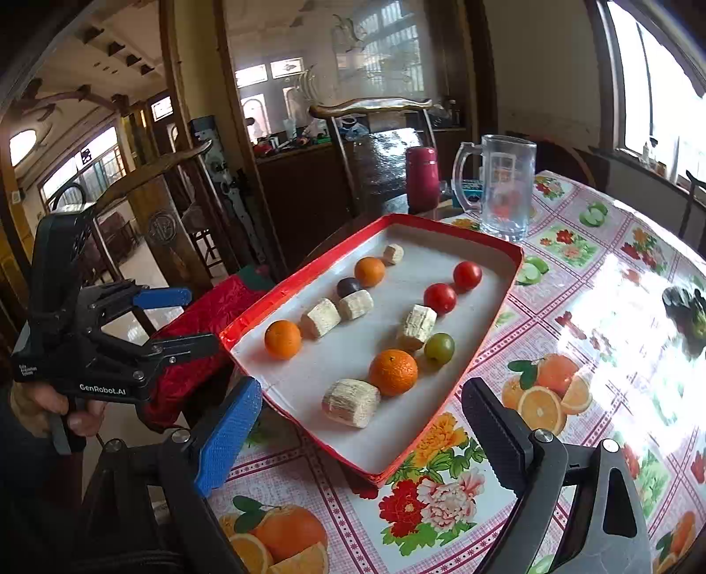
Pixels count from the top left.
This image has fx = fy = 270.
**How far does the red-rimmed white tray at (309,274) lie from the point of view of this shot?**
31.3 centimeters

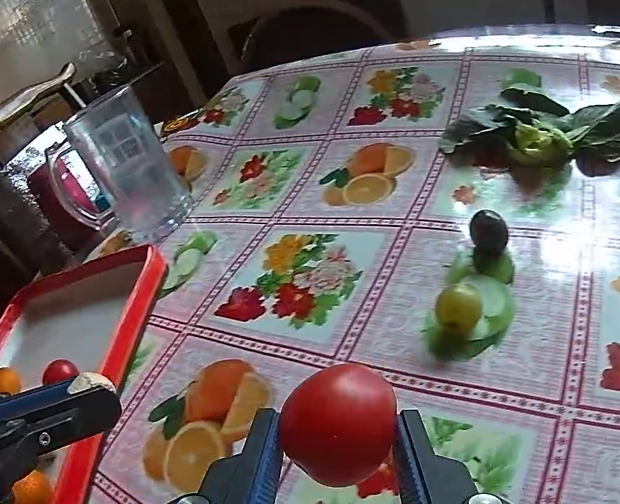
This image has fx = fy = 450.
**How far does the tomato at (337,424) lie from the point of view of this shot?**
10.1 centimeters

